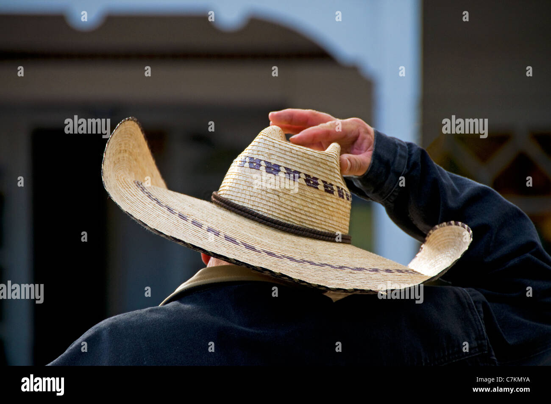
What's the real length of the straw cowboy hat, longest dimension? -> 18.5 inches
Distance of the straw cowboy hat from the lens? -> 37.7 inches
